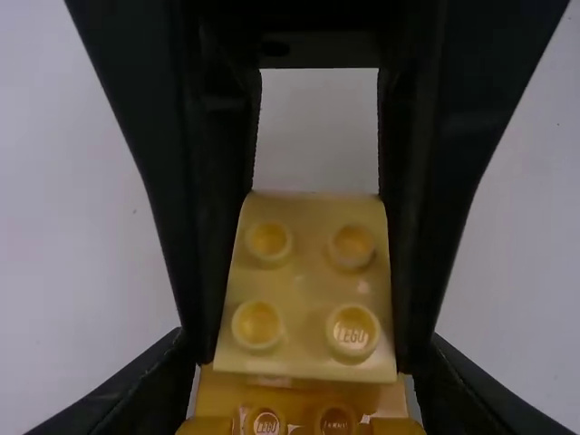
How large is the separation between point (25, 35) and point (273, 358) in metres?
0.271

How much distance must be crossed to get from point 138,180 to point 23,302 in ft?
0.199

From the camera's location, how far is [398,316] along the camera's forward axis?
0.069 m

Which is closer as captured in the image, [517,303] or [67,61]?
[517,303]

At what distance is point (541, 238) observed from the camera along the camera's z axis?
131mm

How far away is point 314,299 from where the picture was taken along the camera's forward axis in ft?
0.233

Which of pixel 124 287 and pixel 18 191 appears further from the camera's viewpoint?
pixel 18 191

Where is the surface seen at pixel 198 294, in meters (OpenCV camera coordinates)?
(-0.019, 0.014, 0.067)

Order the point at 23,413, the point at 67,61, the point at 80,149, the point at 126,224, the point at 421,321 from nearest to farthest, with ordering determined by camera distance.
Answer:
1. the point at 421,321
2. the point at 23,413
3. the point at 126,224
4. the point at 80,149
5. the point at 67,61

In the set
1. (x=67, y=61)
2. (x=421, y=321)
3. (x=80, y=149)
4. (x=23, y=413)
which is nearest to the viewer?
(x=421, y=321)

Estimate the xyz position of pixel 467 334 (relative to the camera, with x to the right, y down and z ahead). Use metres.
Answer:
(0.054, 0.036, 0.111)

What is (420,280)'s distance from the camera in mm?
61

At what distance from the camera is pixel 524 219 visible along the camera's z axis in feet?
0.446

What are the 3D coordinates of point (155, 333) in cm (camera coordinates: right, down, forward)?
(-4.6, 3.6, 11.3)

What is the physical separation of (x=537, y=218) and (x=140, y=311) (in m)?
0.150

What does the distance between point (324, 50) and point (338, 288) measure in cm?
6.2

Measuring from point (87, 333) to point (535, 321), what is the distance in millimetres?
145

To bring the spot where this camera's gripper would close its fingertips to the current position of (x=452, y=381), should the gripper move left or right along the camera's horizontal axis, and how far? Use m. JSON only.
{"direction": "right", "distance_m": 0.031}

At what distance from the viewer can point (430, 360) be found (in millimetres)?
81

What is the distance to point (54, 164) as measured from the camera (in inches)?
6.24

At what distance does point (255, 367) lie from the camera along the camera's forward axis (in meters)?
0.070

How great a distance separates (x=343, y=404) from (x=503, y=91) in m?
0.069

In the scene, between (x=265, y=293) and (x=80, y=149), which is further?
(x=80, y=149)

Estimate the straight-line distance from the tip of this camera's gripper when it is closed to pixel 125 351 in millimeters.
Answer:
57

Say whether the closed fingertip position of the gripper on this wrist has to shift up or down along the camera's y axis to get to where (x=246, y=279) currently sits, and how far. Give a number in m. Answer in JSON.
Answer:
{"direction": "up", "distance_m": 0.022}

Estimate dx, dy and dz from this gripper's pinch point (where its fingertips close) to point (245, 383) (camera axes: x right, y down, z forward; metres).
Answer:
(-0.013, 0.003, -0.014)

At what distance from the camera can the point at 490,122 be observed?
0.162 feet
